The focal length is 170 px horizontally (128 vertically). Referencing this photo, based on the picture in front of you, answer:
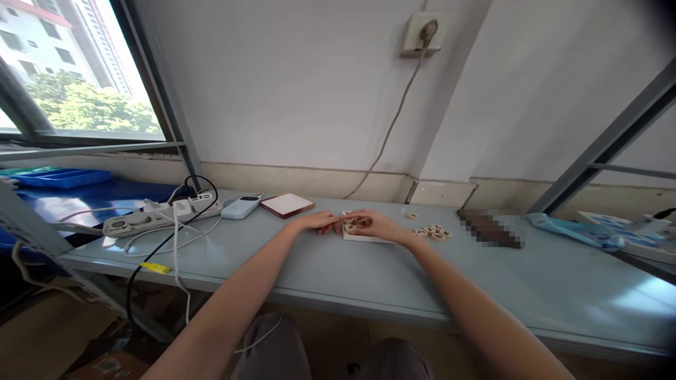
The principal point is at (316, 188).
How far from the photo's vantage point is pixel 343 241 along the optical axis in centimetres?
37.1

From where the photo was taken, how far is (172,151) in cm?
64.6

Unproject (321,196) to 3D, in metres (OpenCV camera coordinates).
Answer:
(0.021, 0.039, 0.640)

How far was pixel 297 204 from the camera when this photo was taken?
1.596 feet

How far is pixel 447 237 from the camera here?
382 mm

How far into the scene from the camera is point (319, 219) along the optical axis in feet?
1.20

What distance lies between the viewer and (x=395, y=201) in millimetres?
626

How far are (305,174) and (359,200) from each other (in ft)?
0.79

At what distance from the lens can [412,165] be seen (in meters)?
0.58

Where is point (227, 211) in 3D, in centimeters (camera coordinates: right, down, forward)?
(-23.3, 7.9, 43.9)

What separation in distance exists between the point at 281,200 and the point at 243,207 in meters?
0.12

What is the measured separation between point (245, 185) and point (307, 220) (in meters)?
0.44

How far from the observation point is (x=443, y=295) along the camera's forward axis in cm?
24.1

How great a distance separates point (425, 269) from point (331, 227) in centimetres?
19.9

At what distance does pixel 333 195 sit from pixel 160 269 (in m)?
0.50

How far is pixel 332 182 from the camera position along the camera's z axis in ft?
2.04

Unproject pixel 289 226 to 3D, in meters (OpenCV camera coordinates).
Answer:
(-0.053, 0.099, 0.331)
